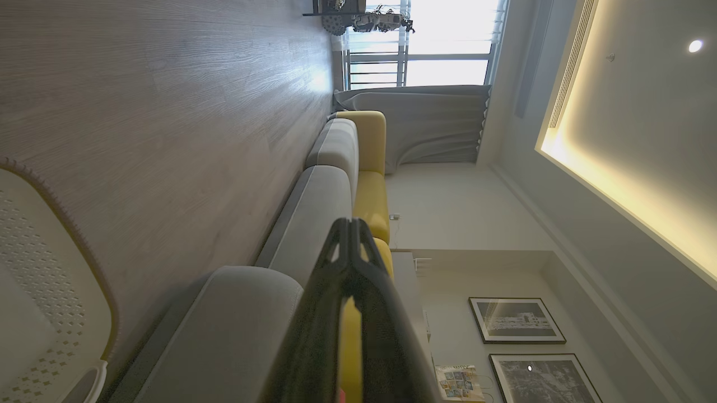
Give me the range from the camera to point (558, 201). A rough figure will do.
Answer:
About 309 centimeters.
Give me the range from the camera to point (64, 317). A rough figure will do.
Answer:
About 34 centimeters.
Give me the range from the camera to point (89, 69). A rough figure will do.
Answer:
About 47 centimeters.
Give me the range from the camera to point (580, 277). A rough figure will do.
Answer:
About 238 centimeters.
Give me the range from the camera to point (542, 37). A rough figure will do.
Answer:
About 345 centimeters.
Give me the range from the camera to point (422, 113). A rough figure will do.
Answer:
About 390 centimeters.
